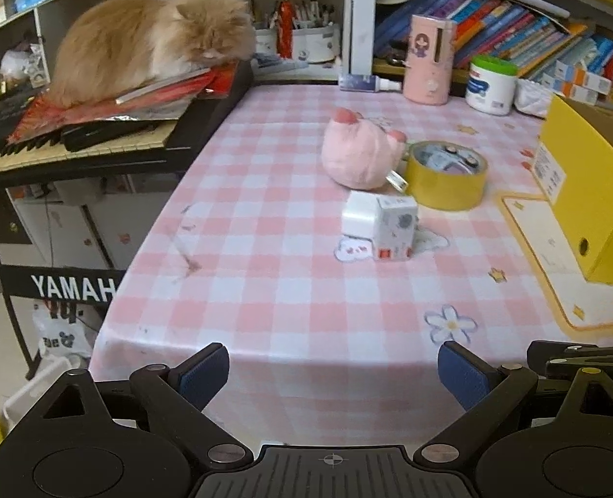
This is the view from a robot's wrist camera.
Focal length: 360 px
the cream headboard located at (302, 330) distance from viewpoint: No cream headboard in view.
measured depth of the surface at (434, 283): 0.290 m.
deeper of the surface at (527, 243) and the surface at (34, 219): The surface at (34, 219).
